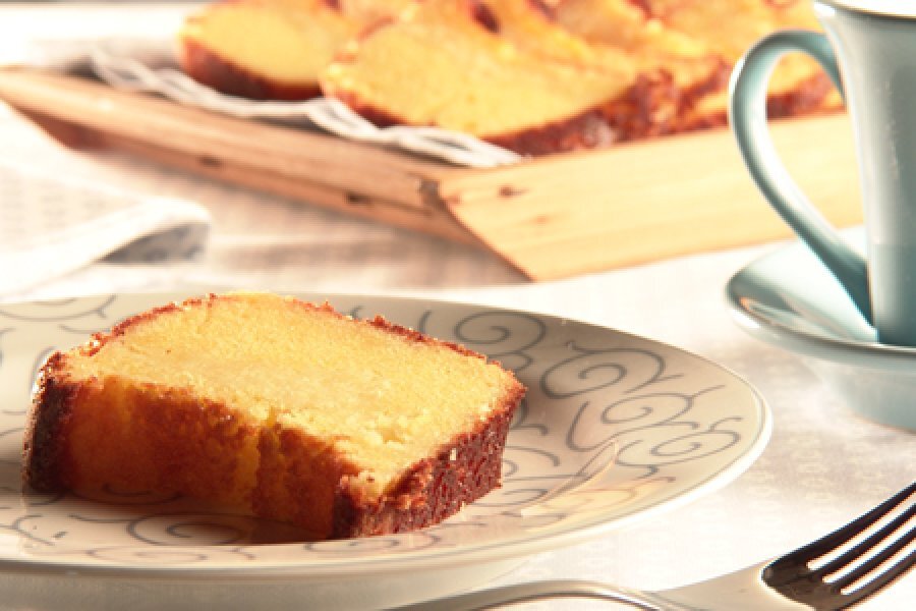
Does the mug handle at 771,164 or the slice of cake at 273,415 sit farther from the camera?
(A) the mug handle
(B) the slice of cake
A
How much jaw opening does the mug handle at 771,164 require?
(A) 1.6 centimeters
(B) 2.8 centimeters
B
Please tell me how long the mug handle at 771,164 is.
(A) 24.4 centimeters
(B) 15.9 centimeters
(C) 10.3 centimeters
(D) 6.7 centimeters
D
how long is the thing, the slice of cake at 273,415
(A) 6.1 centimeters
(B) 12.4 centimeters
(C) 8.7 centimeters
(D) 17.7 centimeters
C
